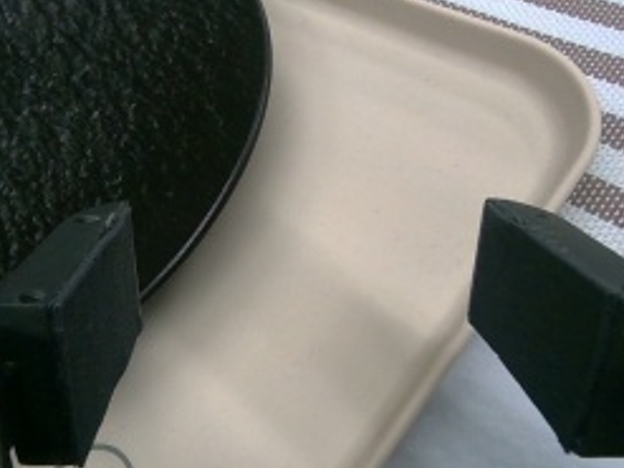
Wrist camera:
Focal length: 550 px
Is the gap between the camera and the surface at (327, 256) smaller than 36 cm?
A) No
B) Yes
B
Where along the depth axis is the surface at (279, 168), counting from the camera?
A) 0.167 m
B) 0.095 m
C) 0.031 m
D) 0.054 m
A
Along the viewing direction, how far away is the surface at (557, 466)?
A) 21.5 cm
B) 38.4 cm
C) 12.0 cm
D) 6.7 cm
C
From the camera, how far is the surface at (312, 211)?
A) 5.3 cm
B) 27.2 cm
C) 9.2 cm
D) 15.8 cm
D
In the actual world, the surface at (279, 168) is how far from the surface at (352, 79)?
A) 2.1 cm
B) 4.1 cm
B
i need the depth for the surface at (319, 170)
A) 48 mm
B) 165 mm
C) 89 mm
B
